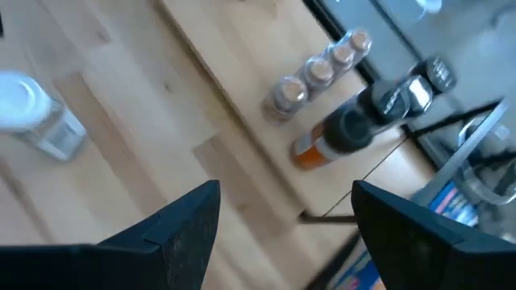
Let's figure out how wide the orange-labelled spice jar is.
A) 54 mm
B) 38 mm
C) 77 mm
B
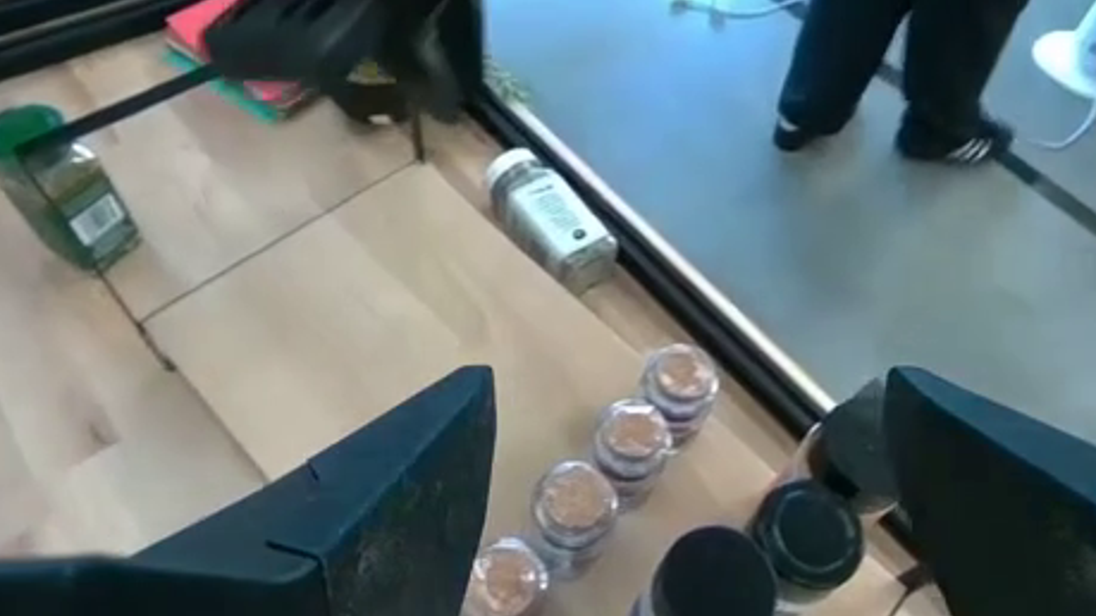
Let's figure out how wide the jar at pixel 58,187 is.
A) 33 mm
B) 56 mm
B
